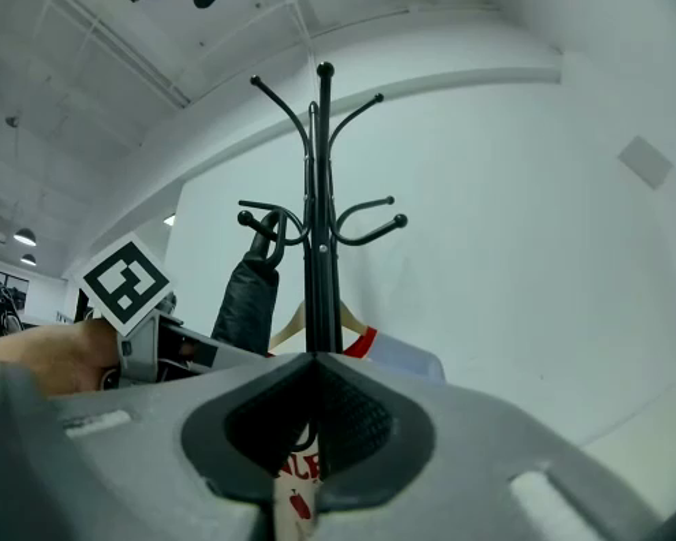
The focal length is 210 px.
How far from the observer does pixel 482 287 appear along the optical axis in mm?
528

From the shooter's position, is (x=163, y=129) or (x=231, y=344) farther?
(x=163, y=129)

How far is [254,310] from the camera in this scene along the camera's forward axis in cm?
22.7

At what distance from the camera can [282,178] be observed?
83.9 cm

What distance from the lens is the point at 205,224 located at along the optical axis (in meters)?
0.932

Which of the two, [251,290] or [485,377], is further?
[485,377]

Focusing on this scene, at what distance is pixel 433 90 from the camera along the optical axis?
71.2 cm

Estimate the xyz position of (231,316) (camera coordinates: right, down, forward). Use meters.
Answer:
(-0.120, 0.054, 0.215)

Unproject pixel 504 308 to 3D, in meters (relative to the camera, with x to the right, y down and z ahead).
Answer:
(0.459, 0.112, 0.497)

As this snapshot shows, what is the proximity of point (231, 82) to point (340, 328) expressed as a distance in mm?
2314

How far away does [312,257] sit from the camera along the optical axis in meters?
0.321

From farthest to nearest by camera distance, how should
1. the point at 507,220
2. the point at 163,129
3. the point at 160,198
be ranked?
the point at 163,129
the point at 160,198
the point at 507,220

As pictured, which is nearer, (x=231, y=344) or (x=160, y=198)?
(x=231, y=344)

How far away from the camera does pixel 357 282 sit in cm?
63.7

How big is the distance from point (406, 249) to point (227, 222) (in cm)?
79.9

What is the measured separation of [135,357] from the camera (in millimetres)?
113

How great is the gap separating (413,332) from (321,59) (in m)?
1.630

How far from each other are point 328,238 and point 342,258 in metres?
0.345

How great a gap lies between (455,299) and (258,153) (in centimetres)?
109.9

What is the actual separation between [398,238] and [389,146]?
0.385 metres

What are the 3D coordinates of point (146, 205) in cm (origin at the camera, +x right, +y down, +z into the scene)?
(-167.6, -53.8, 131.4)

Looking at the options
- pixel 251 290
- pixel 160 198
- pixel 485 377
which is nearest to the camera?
pixel 251 290

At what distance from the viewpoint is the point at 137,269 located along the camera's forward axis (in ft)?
0.411
